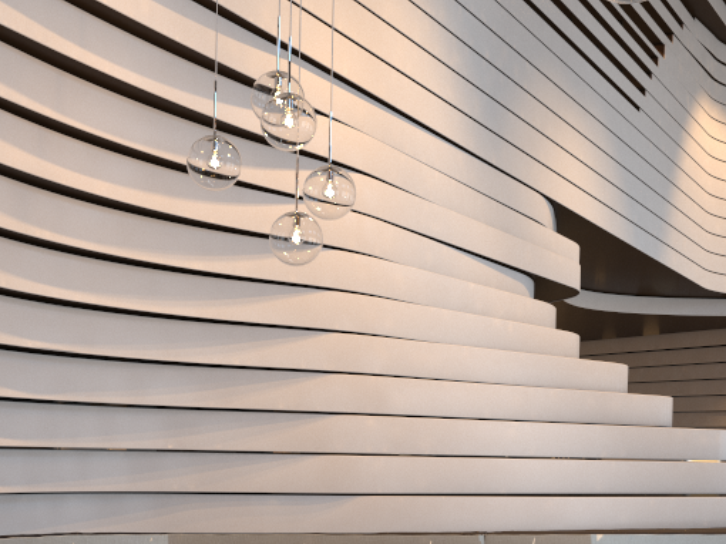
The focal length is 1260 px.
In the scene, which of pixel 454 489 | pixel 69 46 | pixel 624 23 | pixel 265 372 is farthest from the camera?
pixel 624 23

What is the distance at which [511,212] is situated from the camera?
7.43 metres

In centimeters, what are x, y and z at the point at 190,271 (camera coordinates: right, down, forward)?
(-70, 0, 519)

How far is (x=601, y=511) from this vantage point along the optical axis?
19.8 ft

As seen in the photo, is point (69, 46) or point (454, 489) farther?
point (454, 489)

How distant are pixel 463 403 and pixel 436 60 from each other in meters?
1.75

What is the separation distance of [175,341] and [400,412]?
115 centimetres

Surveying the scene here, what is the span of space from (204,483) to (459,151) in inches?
95.1

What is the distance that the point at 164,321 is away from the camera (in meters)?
5.15

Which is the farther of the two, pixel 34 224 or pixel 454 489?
pixel 454 489

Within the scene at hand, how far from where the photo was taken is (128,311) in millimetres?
5042

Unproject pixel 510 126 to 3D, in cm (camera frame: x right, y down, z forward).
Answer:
(85, -82, 743)

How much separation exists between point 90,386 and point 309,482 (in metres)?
1.08

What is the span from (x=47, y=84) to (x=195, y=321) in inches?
54.7

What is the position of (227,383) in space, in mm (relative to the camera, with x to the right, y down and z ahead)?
(-577, 472, 5339)

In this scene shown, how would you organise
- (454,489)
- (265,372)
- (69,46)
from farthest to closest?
(454,489) → (265,372) → (69,46)

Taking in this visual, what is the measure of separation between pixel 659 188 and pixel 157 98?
6.57 metres

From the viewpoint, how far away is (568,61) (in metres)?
8.43

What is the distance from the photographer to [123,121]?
15.2 ft

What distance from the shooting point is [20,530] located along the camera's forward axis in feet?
16.3

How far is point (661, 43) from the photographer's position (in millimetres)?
10794

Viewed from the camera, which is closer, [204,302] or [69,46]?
[69,46]

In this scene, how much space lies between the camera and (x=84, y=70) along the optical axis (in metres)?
4.41
